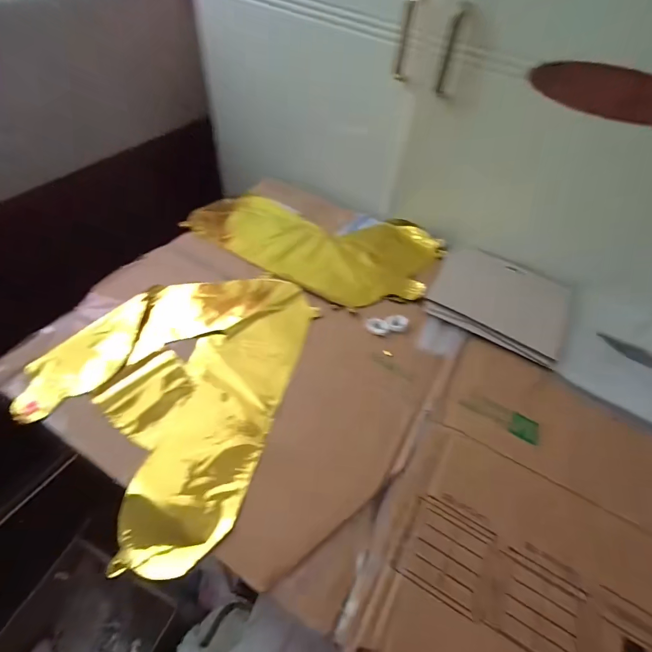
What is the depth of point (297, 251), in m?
0.630
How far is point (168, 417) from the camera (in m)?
0.439
